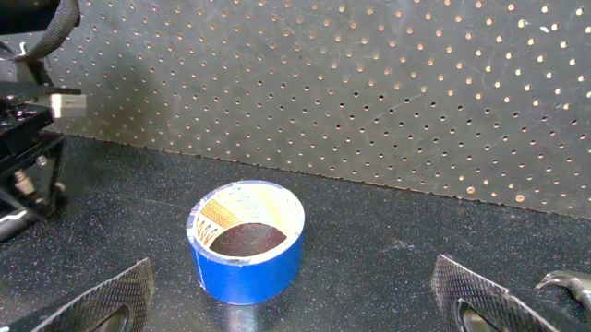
Query: Which lies at the greater depth: the surface at x=84, y=307 or the surface at x=249, y=221?
[1] the surface at x=84, y=307
[2] the surface at x=249, y=221
Result: [2] the surface at x=249, y=221
Query: What is the distance between the camera and the surface at x=105, y=53?
[1] 13.6in
[2] 6.5in
[3] 28.7in
[4] 60.6in
Result: [1] 13.6in
Query: Please report the distance between the lens and the surface at x=392, y=143.
[1] 12.7in
[2] 8.0in
Result: [1] 12.7in
Query: For this image, determine the depth of the surface at x=219, y=184.
[1] 13.4in
[2] 6.7in
[3] 3.4in
[4] 1.7in
Result: [1] 13.4in
